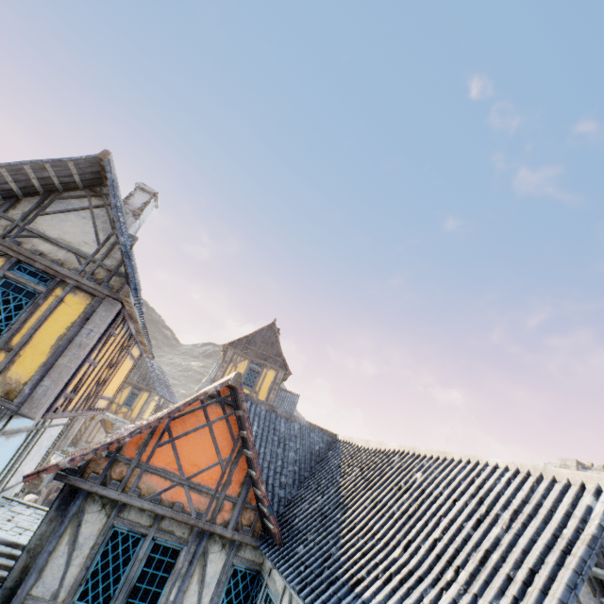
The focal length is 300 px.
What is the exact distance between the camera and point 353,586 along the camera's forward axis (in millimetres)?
4438

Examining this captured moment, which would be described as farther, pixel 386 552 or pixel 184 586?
pixel 184 586

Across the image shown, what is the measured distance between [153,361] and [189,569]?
1105 inches

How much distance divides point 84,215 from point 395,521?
1008cm

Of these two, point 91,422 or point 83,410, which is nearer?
point 83,410

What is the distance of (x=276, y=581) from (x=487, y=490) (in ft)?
15.2

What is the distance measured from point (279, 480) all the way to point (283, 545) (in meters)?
2.03

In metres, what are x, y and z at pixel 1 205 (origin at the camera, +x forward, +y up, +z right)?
(7.36, 2.36, -7.32)

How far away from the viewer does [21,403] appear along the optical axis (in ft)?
21.1

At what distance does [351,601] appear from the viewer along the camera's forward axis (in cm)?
420

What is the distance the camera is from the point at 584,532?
370cm

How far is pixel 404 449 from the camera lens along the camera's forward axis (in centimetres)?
758

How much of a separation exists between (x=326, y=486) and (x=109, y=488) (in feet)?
16.0

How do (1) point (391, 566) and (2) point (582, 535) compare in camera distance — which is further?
(1) point (391, 566)

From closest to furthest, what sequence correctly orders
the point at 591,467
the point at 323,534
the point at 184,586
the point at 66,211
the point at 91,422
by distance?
the point at 323,534, the point at 184,586, the point at 66,211, the point at 91,422, the point at 591,467

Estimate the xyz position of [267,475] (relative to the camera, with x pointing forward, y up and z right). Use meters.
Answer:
(8.12, -4.65, -0.93)

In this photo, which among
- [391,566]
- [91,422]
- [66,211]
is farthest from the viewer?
[91,422]

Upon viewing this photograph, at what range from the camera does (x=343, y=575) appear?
4754 mm

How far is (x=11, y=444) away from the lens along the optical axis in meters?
7.45

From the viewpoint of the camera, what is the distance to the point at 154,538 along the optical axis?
6402 mm

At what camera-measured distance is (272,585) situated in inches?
244

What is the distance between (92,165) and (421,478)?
10.6 meters

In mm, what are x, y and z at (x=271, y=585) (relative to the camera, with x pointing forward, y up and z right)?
(6219, -5840, -632)
